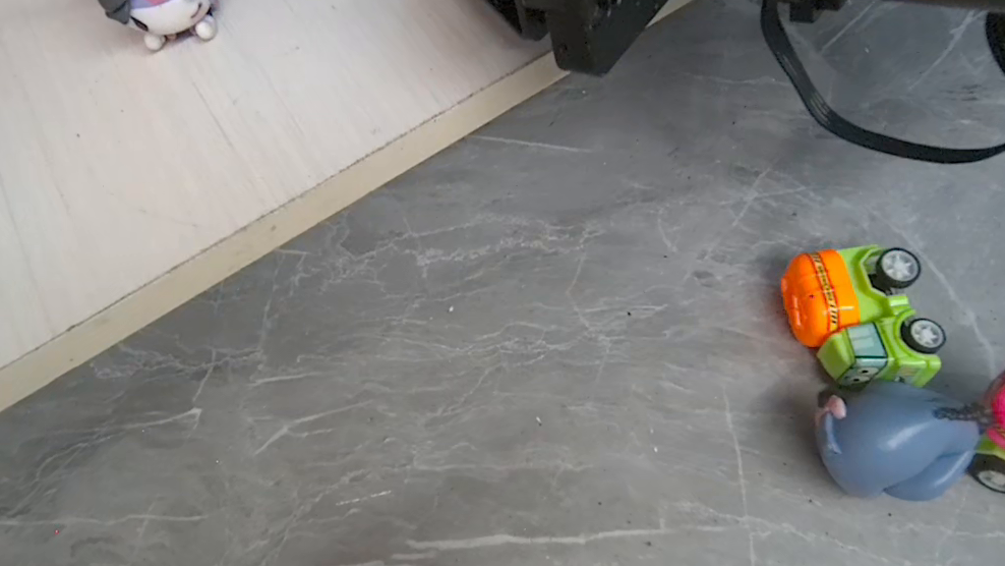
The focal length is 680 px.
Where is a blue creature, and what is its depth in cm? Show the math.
Position in the image: (897, 438)
Edges: (816, 435), (975, 445)
Apparent size = √((975 - 816)² + (445 - 435)²) = 159 px
Real size ≈ 4.6 cm
Depth = focal length × real size / apparent size = 680 × 4.6 / 159 = 19.7 cm
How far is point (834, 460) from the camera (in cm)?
20.7
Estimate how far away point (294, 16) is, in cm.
24.5
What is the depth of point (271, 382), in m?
0.255
